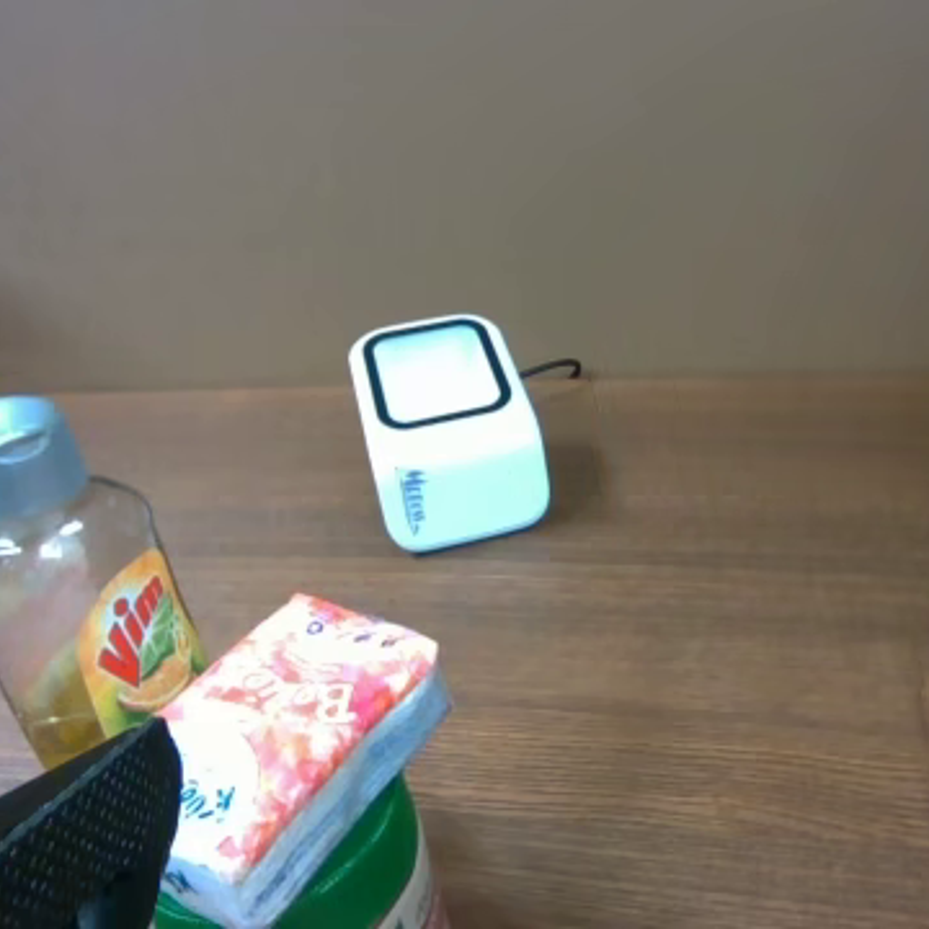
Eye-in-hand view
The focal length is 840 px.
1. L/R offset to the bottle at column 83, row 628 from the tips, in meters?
0.146 m to the left
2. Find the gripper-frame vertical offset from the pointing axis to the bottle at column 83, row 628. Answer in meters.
0.073 m down
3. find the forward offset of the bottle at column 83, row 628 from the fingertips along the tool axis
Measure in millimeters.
around 127 mm
